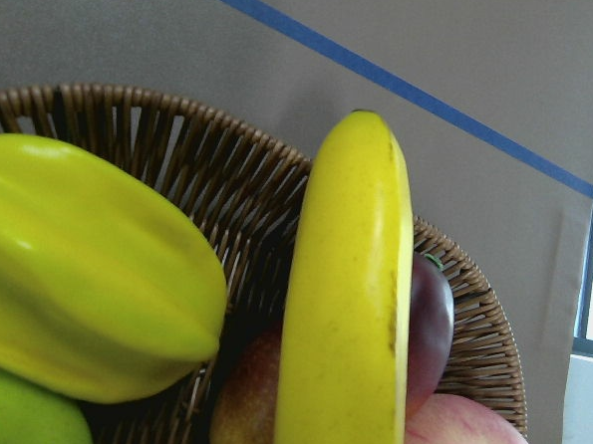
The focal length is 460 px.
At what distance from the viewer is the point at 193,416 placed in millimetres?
198

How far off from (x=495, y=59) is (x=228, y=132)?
213 millimetres

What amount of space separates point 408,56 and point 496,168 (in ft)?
0.311

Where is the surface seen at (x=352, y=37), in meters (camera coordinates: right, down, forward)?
(0.031, -0.101, 0.252)

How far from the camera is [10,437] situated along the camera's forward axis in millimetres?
125

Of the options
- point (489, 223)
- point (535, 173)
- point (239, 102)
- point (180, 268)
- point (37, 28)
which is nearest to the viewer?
point (180, 268)

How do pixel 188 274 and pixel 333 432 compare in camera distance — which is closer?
pixel 333 432

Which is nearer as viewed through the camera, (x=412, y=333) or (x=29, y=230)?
(x=29, y=230)

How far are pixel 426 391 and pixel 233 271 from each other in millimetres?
95

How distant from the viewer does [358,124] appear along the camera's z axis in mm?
161

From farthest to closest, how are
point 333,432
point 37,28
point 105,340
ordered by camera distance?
point 37,28
point 105,340
point 333,432

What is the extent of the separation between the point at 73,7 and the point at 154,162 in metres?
0.077

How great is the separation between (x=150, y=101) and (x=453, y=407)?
6.87 inches

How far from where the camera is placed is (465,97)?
11.38 inches

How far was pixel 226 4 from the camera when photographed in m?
0.221

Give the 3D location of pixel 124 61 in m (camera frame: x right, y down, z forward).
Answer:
(-0.075, -0.070, 0.199)

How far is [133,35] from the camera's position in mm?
201

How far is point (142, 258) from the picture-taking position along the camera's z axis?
0.145m

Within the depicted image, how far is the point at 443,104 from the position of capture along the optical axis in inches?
11.05

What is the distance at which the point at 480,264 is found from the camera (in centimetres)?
29.0

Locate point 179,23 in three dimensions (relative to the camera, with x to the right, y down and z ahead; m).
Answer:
(-0.053, -0.091, 0.210)

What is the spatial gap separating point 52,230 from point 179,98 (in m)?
0.068

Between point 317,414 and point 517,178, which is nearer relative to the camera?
point 317,414
